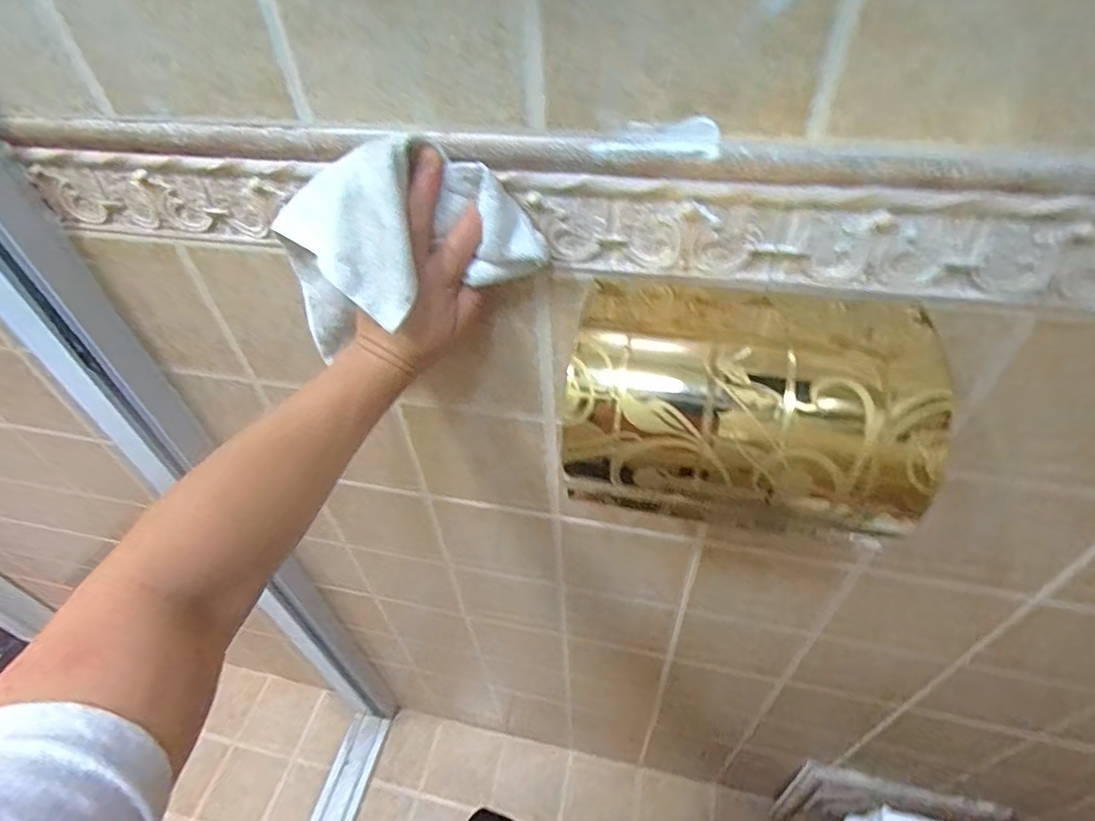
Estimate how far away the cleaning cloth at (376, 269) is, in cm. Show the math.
Edge pixels: (305, 317), (531, 218)
True size ~ 16.6 cm
Size in pixels = sqrt((531 - 305)**2 + (317 - 218)**2) = 247 px
Focal length ~ 560 px
Distance from the camera = focal length * true size / size in pixels = 560 * 16.6 / 247 = 37.6 cm
